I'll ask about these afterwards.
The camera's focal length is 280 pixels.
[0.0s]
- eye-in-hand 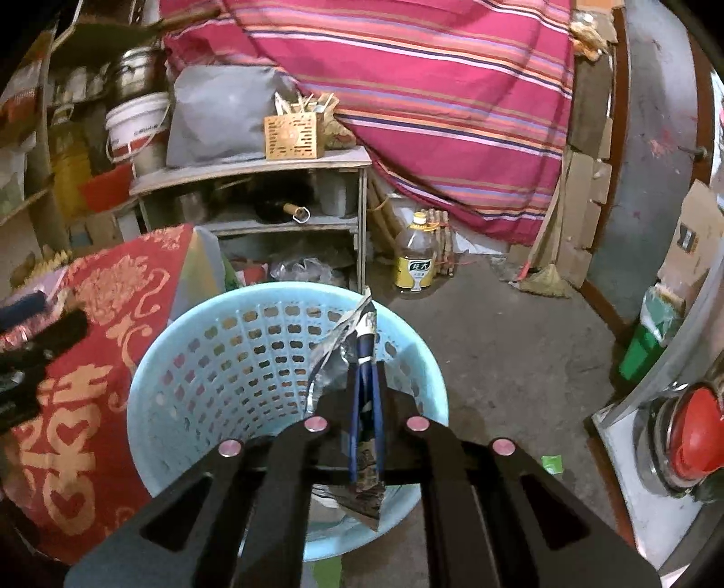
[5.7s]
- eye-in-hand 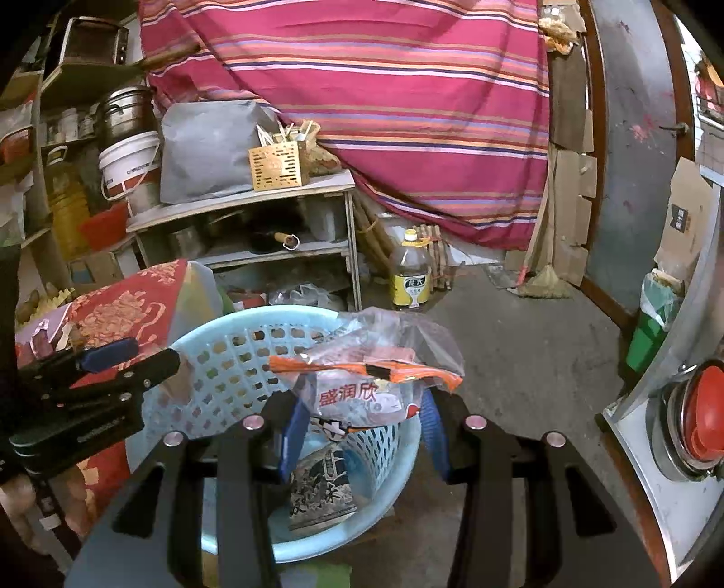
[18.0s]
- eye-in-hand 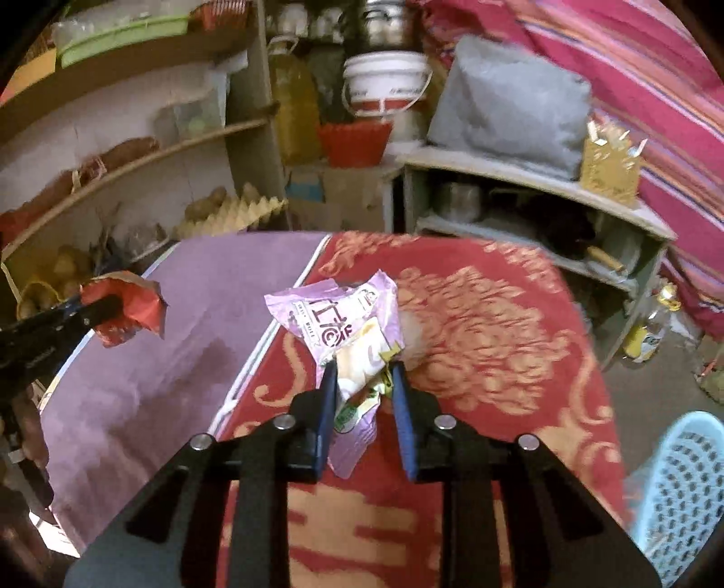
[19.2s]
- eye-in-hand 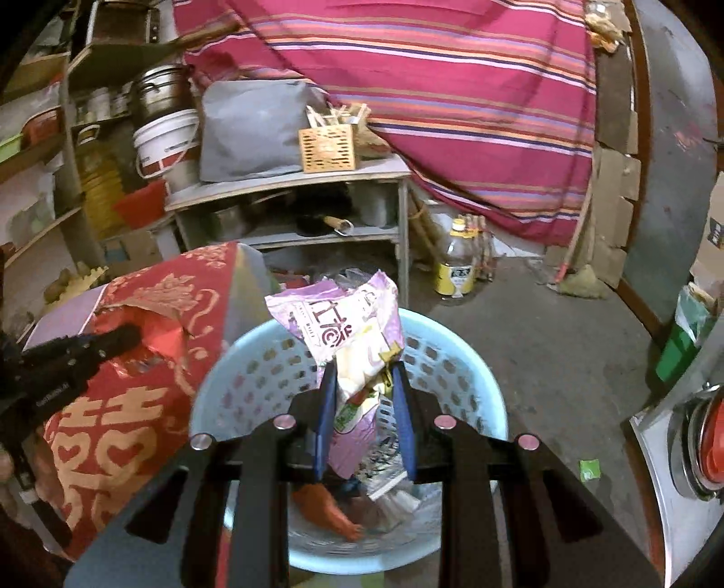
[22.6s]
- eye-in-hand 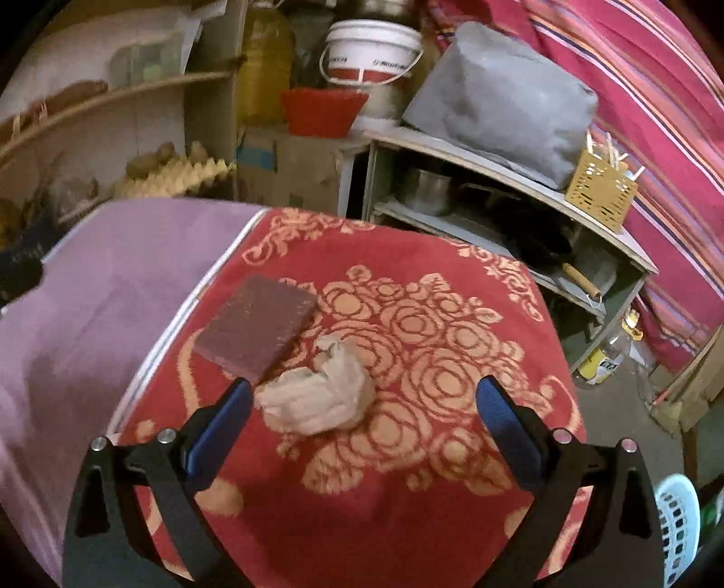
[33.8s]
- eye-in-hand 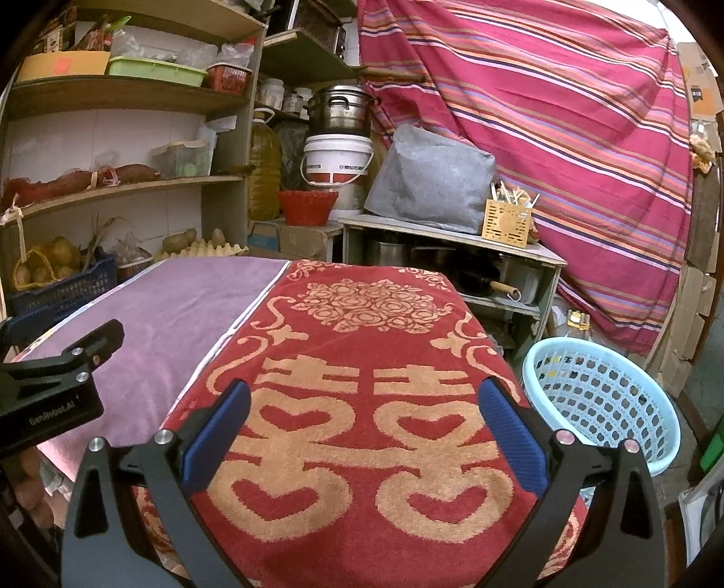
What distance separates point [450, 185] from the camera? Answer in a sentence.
In this image, the depth of point [450, 185] is roughly 85.3 cm.
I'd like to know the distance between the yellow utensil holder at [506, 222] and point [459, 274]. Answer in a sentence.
The distance separating the yellow utensil holder at [506, 222] and point [459, 274] is roughly 25.6 cm.
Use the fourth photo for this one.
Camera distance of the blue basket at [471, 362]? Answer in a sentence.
Measured from the camera, the blue basket at [471, 362] is 22.4 cm away.
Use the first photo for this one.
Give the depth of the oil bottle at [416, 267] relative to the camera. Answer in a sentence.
The oil bottle at [416, 267] appears at a camera distance of 102.9 cm.
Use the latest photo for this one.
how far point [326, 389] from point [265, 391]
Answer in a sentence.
The 3D distance between point [326, 389] and point [265, 391] comes to 5.8 cm.
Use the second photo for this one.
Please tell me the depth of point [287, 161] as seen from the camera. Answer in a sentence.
The camera is separated from point [287, 161] by 67.6 cm.
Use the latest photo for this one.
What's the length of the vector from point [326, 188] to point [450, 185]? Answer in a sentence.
The real-world distance between point [326, 188] and point [450, 185] is approximately 51.0 cm.
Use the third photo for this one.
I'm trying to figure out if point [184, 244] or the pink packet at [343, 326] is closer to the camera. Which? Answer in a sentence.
Of point [184, 244] and the pink packet at [343, 326], the camera is closer to the pink packet at [343, 326].
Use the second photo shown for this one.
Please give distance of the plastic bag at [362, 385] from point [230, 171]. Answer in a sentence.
The vector from the plastic bag at [362, 385] to point [230, 171] has a length of 85.4 cm.
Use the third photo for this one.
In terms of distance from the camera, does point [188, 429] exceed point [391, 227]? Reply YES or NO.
NO
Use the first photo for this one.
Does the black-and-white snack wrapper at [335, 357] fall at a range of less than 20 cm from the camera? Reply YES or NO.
YES
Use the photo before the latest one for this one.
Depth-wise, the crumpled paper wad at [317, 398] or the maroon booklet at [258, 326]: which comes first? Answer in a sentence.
Comparing the crumpled paper wad at [317, 398] with the maroon booklet at [258, 326], the nearer to the camera is the crumpled paper wad.
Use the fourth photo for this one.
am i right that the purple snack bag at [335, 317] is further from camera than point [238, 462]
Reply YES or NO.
YES
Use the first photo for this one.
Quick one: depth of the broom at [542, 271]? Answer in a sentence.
The camera is separated from the broom at [542, 271] by 118.2 cm.
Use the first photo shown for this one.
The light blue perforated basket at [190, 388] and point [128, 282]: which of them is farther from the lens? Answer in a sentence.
Of the light blue perforated basket at [190, 388] and point [128, 282], the more remote from the camera is point [128, 282].
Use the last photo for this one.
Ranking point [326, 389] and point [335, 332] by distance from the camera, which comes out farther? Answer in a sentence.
Of point [326, 389] and point [335, 332], the camera is farther from point [335, 332].
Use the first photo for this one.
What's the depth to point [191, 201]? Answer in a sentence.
The distance between the lens and point [191, 201] is 77.8 cm.
